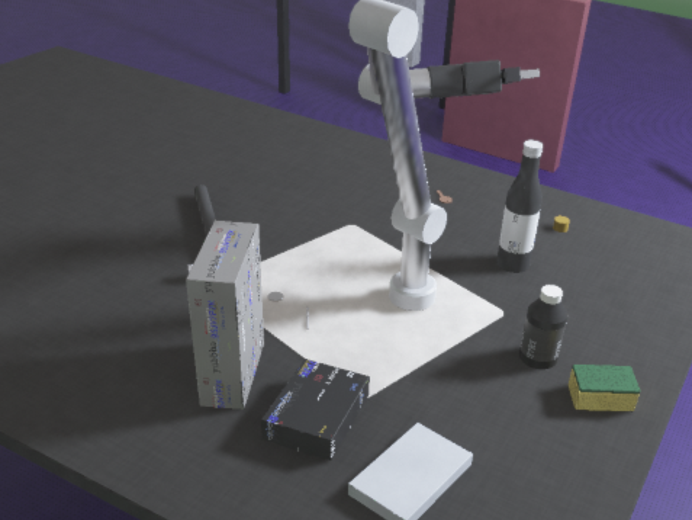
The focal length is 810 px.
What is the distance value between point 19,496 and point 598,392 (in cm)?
126.2

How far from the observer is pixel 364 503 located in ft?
3.18

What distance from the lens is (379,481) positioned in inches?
38.47

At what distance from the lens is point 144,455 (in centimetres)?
103.7

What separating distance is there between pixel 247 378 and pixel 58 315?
35.5 cm

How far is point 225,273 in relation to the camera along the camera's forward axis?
3.338ft

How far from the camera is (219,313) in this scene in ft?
3.37

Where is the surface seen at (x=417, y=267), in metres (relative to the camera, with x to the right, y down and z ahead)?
(0.113, 0.013, 1.284)

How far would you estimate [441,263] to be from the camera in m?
1.44

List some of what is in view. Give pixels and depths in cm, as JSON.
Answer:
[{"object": "sponge", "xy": [604, 388], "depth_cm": 110.2}, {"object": "bottle", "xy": [521, 212], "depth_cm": 135.9}, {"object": "box", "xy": [315, 408], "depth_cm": 106.0}]

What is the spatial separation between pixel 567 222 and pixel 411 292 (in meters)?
0.42

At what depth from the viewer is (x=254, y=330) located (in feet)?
3.77

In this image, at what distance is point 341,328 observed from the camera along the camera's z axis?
49.95 inches

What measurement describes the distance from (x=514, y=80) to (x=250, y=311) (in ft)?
1.90

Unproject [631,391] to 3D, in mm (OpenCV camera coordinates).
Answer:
(400, 183, 1099)
